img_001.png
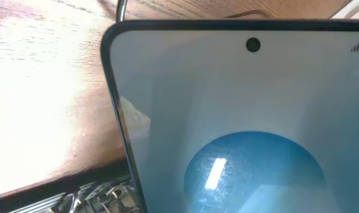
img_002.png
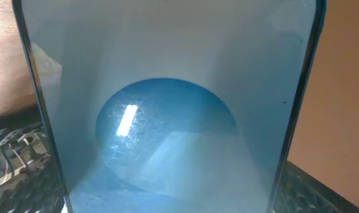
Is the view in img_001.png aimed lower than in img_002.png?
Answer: no
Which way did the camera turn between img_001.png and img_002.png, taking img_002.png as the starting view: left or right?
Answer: left
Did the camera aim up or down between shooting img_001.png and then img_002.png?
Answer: down
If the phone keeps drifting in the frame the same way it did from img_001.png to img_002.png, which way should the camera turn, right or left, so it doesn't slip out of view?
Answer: left
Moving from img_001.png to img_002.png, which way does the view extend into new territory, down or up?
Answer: down
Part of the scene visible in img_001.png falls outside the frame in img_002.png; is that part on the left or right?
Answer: left
